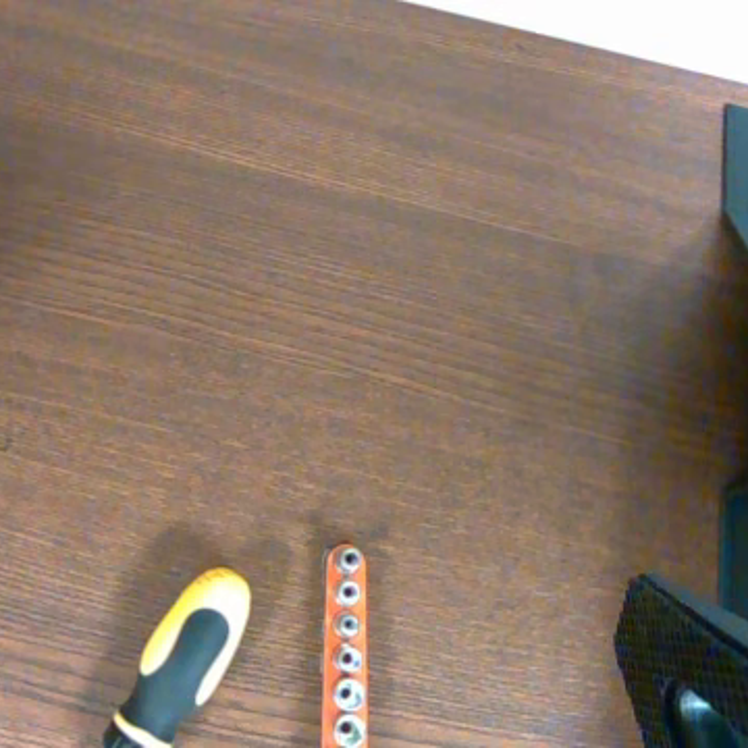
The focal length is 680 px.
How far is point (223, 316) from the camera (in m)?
0.328
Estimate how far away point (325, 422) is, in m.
0.313
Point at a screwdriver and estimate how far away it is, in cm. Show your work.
Location: (200, 632)
Edge pixels: (145, 647), (217, 683)
Span in the image = sqrt((217 - 145)**2 + (683 - 647)**2) = 80 px
Actual span ~ 3.0 cm
Depth = focal length * actual span / span in the image = 680 * 3.0 / 80 = 25.5 cm
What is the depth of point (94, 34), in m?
0.386
